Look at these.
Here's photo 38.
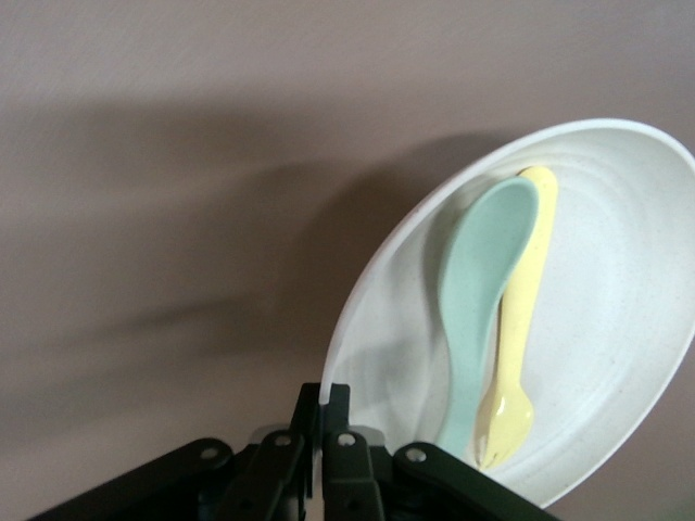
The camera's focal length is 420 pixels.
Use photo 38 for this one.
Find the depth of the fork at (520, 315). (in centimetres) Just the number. 20.5
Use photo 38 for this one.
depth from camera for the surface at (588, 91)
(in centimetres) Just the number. 24.3
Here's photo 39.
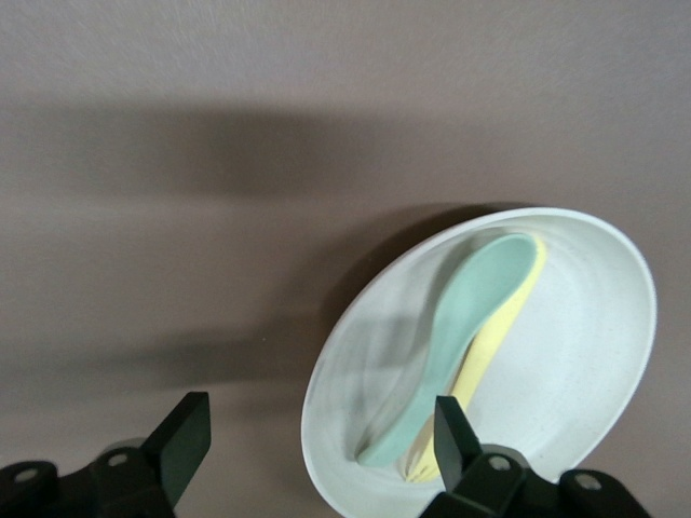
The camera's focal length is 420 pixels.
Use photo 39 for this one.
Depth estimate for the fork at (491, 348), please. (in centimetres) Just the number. 22.3
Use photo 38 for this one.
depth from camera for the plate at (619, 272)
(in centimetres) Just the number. 23.0
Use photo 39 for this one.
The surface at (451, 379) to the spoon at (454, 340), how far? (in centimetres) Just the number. 3.7
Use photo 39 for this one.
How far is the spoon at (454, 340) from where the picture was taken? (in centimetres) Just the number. 20.4
